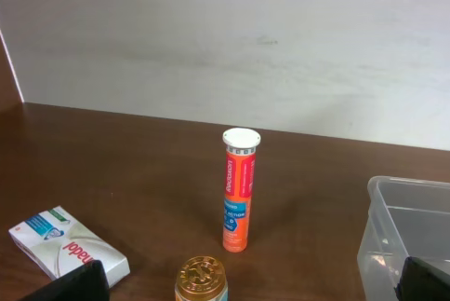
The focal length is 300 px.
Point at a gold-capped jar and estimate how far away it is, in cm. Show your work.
Pixel: (201, 280)
Edges: (176, 292), (227, 292)
Span in pixels = 227 - 176 = 51 px
Real span ~ 4.1 cm
Distance from the camera = focal length * real span / span in pixels = 300 * 4.1 / 51 = 24.1 cm
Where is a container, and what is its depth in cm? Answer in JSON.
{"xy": [240, 138], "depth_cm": 27.7}
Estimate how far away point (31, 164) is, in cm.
45.2
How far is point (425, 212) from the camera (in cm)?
31.2
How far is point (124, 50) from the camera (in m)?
0.59
